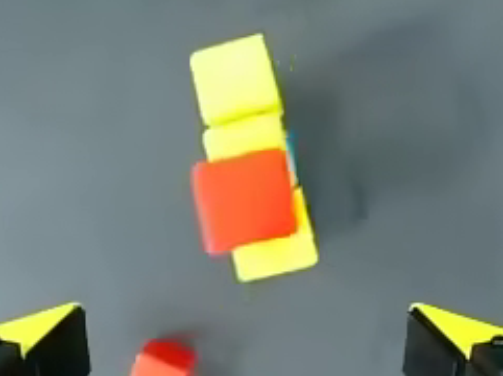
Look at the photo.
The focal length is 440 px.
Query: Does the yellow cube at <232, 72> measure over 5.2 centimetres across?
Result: No.
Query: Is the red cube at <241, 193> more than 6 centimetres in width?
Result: No.
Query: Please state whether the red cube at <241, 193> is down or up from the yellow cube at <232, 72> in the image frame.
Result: down
